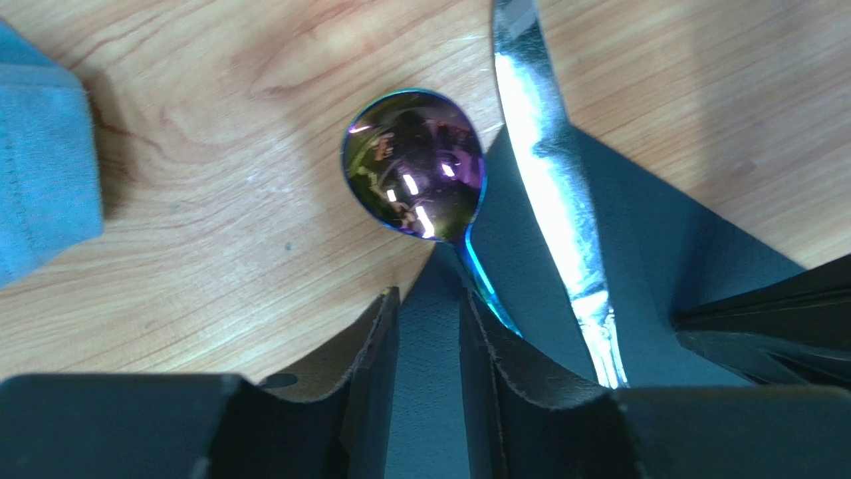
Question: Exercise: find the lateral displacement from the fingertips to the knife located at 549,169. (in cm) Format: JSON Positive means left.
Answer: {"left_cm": -4.0}

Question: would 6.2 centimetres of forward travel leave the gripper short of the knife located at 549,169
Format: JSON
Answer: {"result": false}

